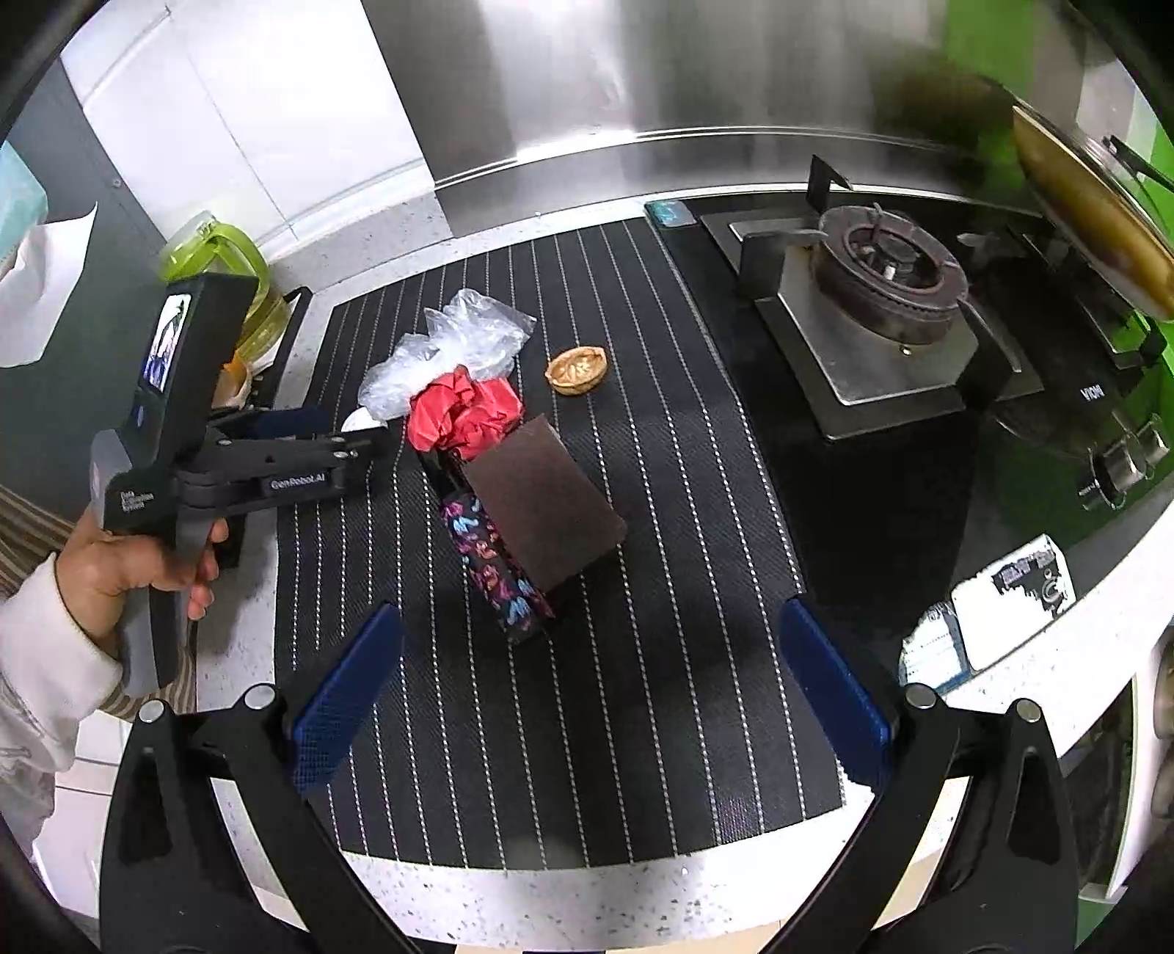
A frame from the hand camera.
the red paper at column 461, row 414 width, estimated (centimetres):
6.1
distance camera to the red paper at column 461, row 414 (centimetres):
22.2
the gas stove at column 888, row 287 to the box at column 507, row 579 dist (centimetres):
27.8
